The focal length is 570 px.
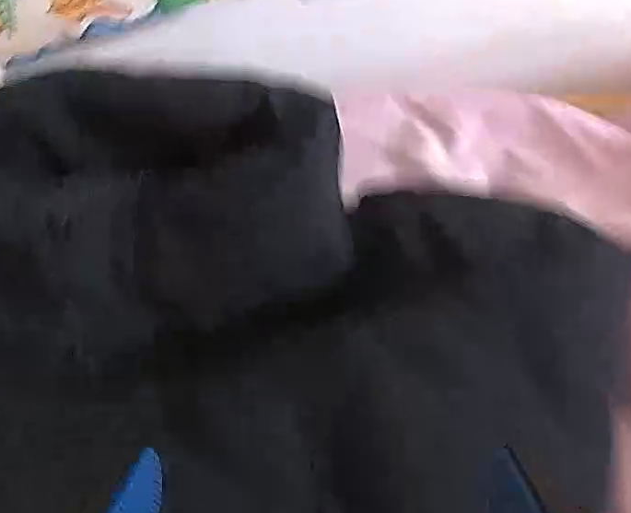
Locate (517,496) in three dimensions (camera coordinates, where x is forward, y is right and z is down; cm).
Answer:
(9.1, 3.7, 4.3)

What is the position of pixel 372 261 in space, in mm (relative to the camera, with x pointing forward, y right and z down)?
(240, 24, 2)

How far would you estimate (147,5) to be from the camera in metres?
0.384

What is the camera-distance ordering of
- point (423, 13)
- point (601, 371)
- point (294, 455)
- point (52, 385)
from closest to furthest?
point (601, 371)
point (294, 455)
point (52, 385)
point (423, 13)

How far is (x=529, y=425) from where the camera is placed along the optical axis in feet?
0.572

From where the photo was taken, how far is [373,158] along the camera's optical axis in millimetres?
326

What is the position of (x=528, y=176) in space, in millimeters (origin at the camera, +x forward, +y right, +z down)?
(289, 114, -45)

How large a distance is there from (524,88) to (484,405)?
0.274m

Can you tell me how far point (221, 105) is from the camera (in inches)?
8.67

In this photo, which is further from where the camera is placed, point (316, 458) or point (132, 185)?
point (132, 185)

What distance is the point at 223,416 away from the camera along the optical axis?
0.231 m

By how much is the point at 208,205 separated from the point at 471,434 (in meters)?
0.134

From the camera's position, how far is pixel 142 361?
0.274 m

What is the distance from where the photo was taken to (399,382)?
196 mm

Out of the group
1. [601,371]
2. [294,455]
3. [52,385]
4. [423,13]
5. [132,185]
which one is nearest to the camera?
[601,371]

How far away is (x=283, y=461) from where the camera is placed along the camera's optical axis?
0.208 m

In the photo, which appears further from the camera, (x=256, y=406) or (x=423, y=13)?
(x=423, y=13)

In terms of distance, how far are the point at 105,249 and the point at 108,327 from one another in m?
0.046

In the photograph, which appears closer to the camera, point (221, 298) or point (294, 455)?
point (294, 455)

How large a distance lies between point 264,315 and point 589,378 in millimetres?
140

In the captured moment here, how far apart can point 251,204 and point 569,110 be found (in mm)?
201

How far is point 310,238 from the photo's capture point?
0.226 m

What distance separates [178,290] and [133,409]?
0.065 meters
